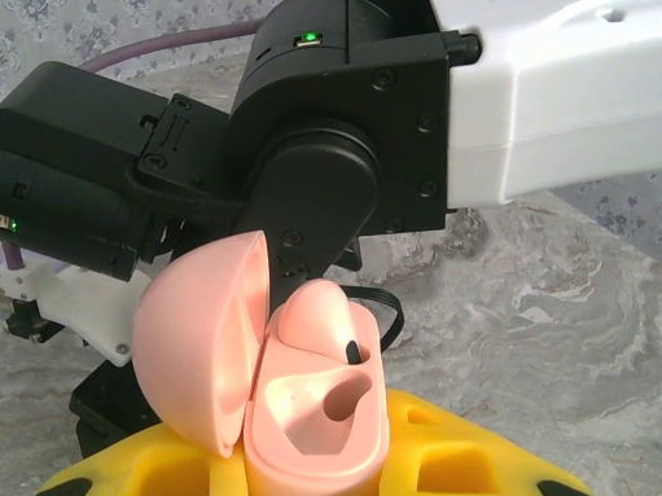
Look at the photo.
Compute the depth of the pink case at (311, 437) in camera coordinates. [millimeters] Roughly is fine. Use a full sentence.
In camera coordinates, the pink case at (311, 437) has a depth of 74 mm.
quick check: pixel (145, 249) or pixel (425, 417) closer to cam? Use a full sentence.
Comparing pixel (145, 249) and pixel (425, 417), the smaller distance from the camera belongs to pixel (425, 417).
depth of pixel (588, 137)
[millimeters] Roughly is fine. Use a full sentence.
The distance from the camera to pixel (588, 137) is 148 mm.
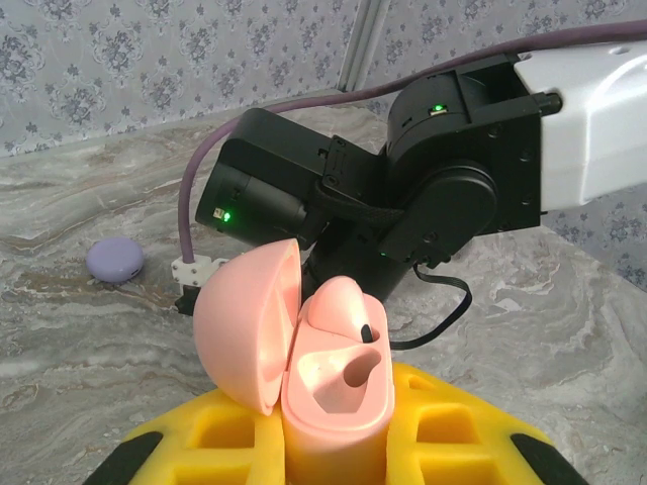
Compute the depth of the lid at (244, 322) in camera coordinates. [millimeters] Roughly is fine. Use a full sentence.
In camera coordinates, the lid at (244, 322) has a depth of 62 mm.
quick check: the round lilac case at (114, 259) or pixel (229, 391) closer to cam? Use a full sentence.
Comparing the round lilac case at (114, 259) and pixel (229, 391), the smaller distance from the camera belongs to pixel (229, 391).
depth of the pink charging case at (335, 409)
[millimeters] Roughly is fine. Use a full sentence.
The distance from the camera to the pink charging case at (335, 409) is 72 mm.
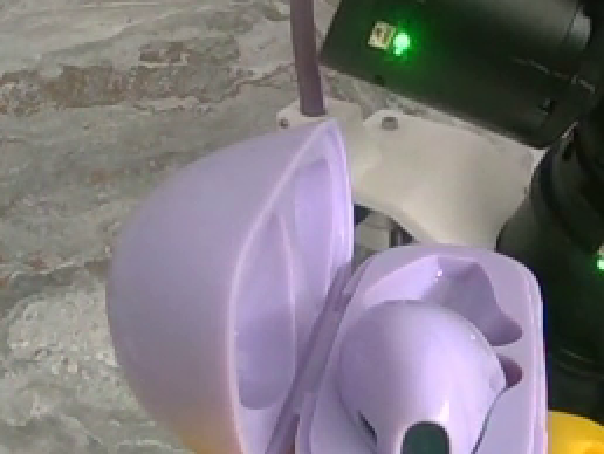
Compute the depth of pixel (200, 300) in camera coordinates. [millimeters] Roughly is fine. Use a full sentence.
In camera coordinates, pixel (200, 300) has a depth of 68 mm.
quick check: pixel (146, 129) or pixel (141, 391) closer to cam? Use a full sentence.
Comparing pixel (146, 129) and pixel (141, 391), the smaller distance from the camera belongs to pixel (141, 391).
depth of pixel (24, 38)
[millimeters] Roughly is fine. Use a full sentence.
The distance from the camera to pixel (24, 38) is 431 mm.
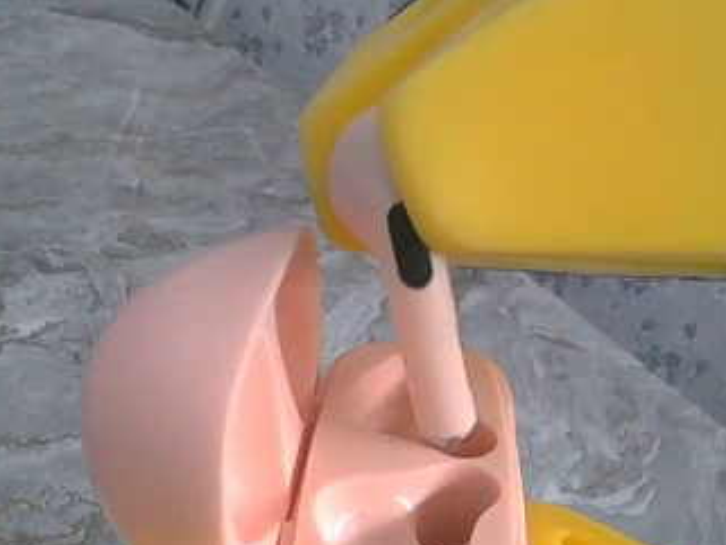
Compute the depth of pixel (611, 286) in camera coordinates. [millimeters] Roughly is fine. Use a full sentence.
In camera coordinates, pixel (611, 286) has a depth of 735 mm.
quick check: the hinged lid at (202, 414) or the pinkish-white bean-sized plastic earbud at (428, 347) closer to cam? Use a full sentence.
Comparing the hinged lid at (202, 414) and the pinkish-white bean-sized plastic earbud at (428, 347), the smaller distance from the camera belongs to the hinged lid.
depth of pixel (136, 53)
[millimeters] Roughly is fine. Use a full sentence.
The distance from the camera to pixel (136, 53) is 656 mm.
